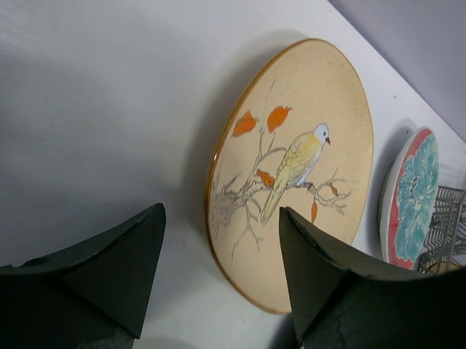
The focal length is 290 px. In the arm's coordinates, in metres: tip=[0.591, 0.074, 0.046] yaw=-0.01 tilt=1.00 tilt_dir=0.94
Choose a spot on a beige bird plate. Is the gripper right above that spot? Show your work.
Beige bird plate: at (295, 147)
Going straight down, the gripper lands at: (211, 207)
Offset right in the image ≈ 0.092 m
Offset up in the image ≈ 0.032 m
Image right, in the arm's axes = (cos(yaw), sin(yaw)) = (cos(-0.01), sin(-0.01)) = (1.000, -0.010)
Image up, in the arm's axes = (-sin(yaw), cos(yaw)) = (0.010, 1.000)
Move = offset right × image right + offset up × image up = 0.092 × (1.000, -0.010) + 0.032 × (0.010, 1.000) = (0.092, 0.031) m
Target = tip + move = (0.591, 0.074) + (0.092, 0.031) = (0.683, 0.105) m
Length of the move = √(0.092² + 0.031²) = 0.097 m
Lined up (within 0.02 m)? 0.097 ≥ 0.02, so no
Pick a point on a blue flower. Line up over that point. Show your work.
Blue flower: at (418, 181)
Going straight down, the gripper lands at: (211, 207)
Offset right in the image ≈ 0.424 m
Offset up in the image ≈ -0.026 m (measured parallel to the ground, though from here the point appears above the landing spot)
Image right, in the arm's axes = (cos(yaw), sin(yaw)) = (cos(-0.01), sin(-0.01)) = (1.000, -0.010)
Image up, in the arm's axes = (-sin(yaw), cos(yaw)) = (0.010, 1.000)
Move = offset right × image right + offset up × image up = 0.424 × (1.000, -0.010) + (-0.026) × (0.010, 1.000) = (0.424, -0.030) m
Target = tip + move = (0.591, 0.074) + (0.424, -0.030) = (1.015, 0.044) m
Length of the move = √(0.424² + (-0.030)²) = 0.425 m
Lined up before moving (within 0.02 m)? 0.425 ≥ 0.02, so no
